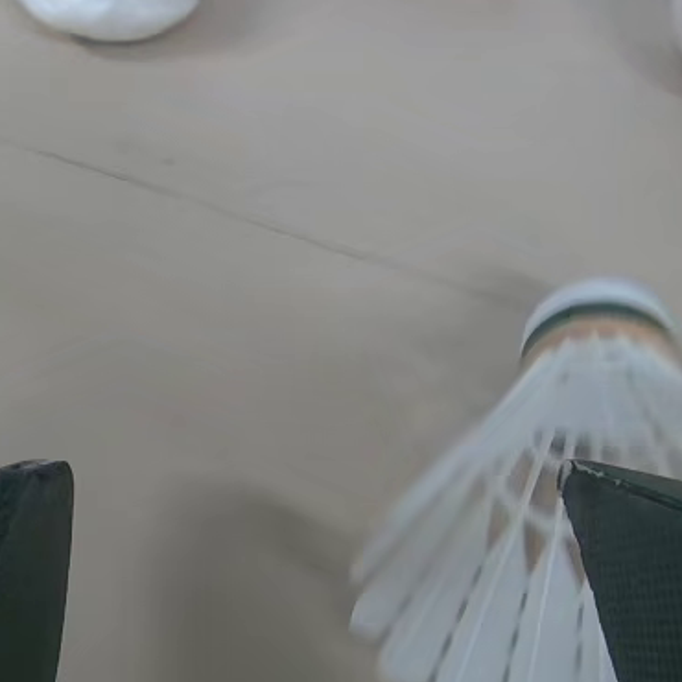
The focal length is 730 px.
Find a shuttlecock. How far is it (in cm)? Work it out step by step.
Position in the image: (91, 6)
Edges: (24, 8), (194, 8)
Size in the image = 194 - 24 = 170 px
Actual size ≈ 5.7 cm
Distance from the camera = focal length * actual size / size in the image = 730 * 5.7 / 170 = 24.5 cm
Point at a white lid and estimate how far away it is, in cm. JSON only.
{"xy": [596, 292], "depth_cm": 17.2}
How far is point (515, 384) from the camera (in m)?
0.164
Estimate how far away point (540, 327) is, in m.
0.171
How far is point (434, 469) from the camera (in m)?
0.149
